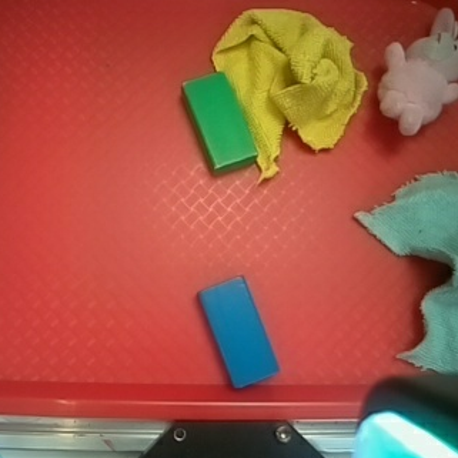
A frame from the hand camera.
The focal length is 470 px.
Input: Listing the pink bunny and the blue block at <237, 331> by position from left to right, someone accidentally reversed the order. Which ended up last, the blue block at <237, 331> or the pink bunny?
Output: the blue block
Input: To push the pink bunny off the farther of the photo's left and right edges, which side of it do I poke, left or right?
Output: right
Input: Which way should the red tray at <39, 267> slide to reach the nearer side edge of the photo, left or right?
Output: left
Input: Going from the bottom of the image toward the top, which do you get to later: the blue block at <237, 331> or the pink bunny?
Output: the pink bunny
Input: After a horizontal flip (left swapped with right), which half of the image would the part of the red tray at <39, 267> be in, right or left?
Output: right
